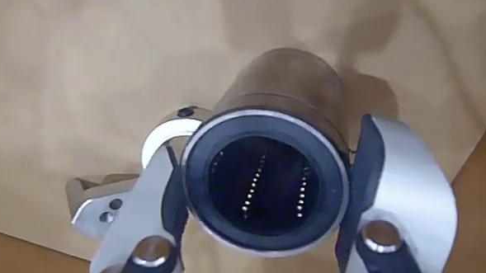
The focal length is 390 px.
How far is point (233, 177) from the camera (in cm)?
12.1
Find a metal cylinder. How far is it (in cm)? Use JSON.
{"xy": [267, 178], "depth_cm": 12.5}
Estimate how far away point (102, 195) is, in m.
0.189
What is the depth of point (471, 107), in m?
0.173
